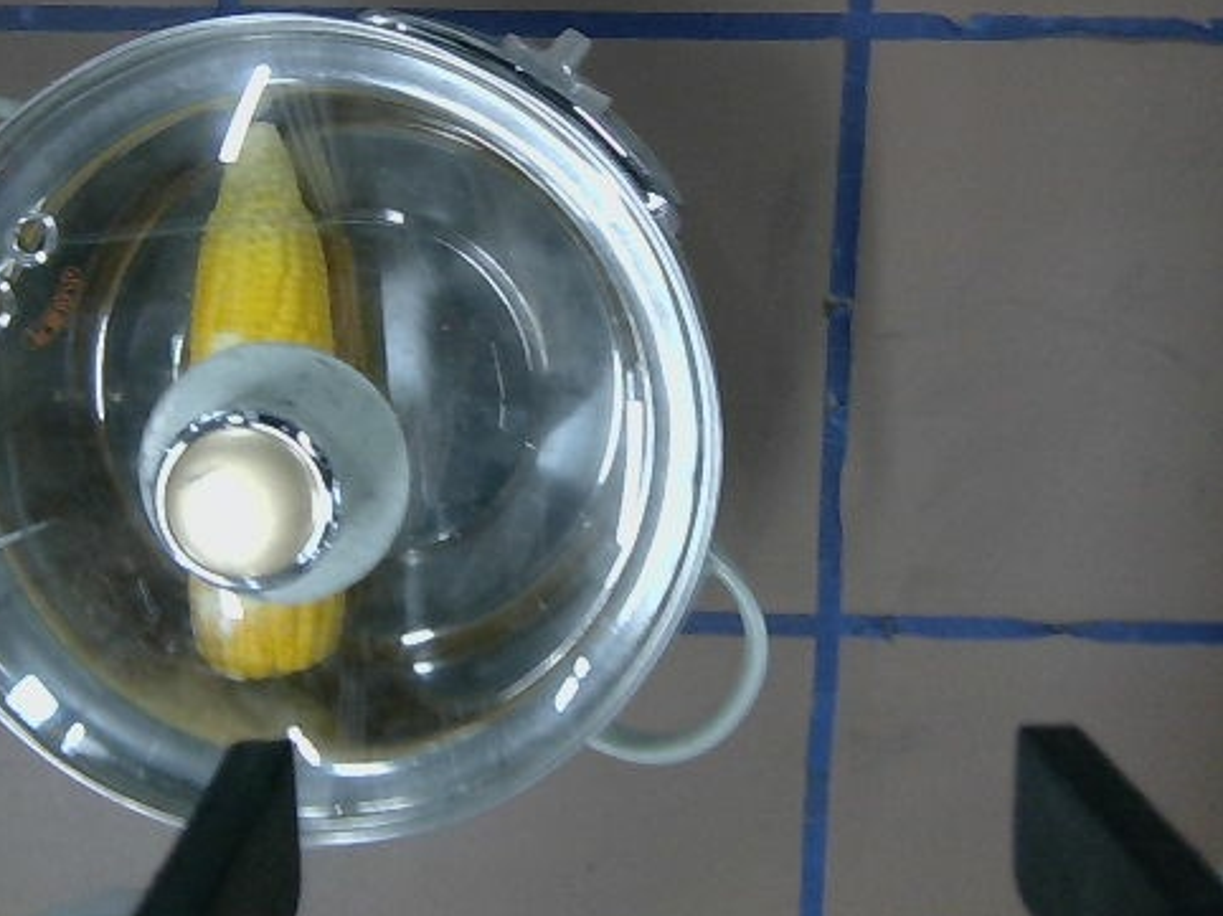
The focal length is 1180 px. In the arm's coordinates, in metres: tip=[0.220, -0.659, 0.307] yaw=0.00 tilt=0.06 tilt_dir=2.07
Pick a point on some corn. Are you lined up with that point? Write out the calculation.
Corn: pixel (260, 272)
Spot straight below the gripper: (621, 481)
Error right in the image ~ -0.113 m
Error up in the image ~ 0.066 m
Image right, in the arm's axes = (cos(yaw), sin(yaw)) = (cos(0.00), sin(0.00)) = (1.000, 0.000)
Image up, in the arm's axes = (-sin(yaw), cos(yaw)) = (0.000, 1.000)
Move = error right * image right + error up * image up = -0.113 * (1.000, 0.000) + 0.066 * (0.000, 1.000) = (-0.113, 0.066) m
New position = tip + move = (0.220, -0.659) + (-0.113, 0.066) = (0.107, -0.593) m
Distance to move = sqrt((-0.113)**2 + 0.066**2) = 0.131 m
Lined up (within 0.02 m)? 0.131 >= 0.02, so no
